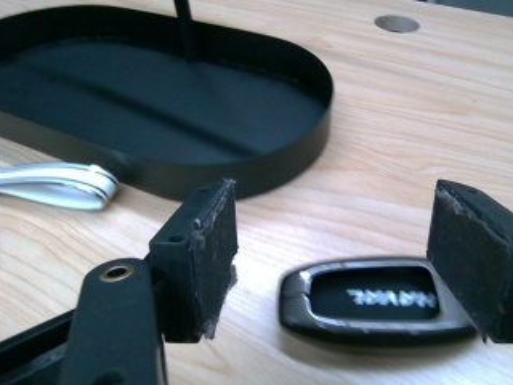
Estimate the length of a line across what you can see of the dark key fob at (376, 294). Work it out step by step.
Actual size ≈ 3.6 cm
Endpoints: (376, 257), (376, 345)
Apparent size = 345 - 257 = 88 px
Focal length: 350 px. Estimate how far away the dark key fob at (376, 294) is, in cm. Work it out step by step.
Distance = focal length · actual size / apparent size = 350 · 3.6 / 88 = 14.3 cm
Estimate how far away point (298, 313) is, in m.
0.136
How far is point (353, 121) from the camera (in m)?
0.255
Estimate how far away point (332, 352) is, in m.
0.143
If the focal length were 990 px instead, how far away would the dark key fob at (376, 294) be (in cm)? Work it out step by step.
Distance = focal length · actual size / apparent size = 990 · 3.6 / 88 = 40.5 cm
